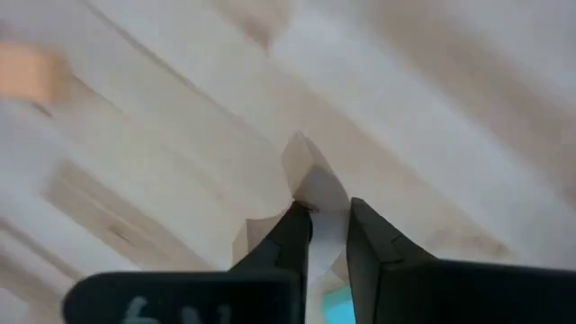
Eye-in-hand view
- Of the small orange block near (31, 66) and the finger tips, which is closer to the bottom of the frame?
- The finger tips.
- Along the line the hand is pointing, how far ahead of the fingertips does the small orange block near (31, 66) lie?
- Around 8.9 centimetres.
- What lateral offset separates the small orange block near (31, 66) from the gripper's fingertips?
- Left: 16.8 centimetres.
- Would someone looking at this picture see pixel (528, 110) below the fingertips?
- No.
